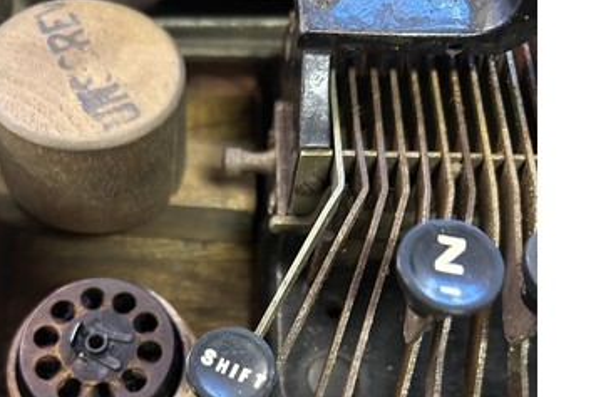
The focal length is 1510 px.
To grasp the black round key at 449,268, what opening width is needed in inches?
Answer: That'd be about 0.6 inches.
Could you estimate how far the perforated metal cylinder at 102,377 is from the camera in inches?
Answer: Around 9.5 inches.
What's farther from the viewpoint: the cylindrical wooden roller at 86,113 or the black round key at 449,268?
Answer: The cylindrical wooden roller is more distant.
How far is the key labeled shift at 231,369 from me, looking through this camera in inches?
Answer: Roughly 8.4 inches from the viewpoint.
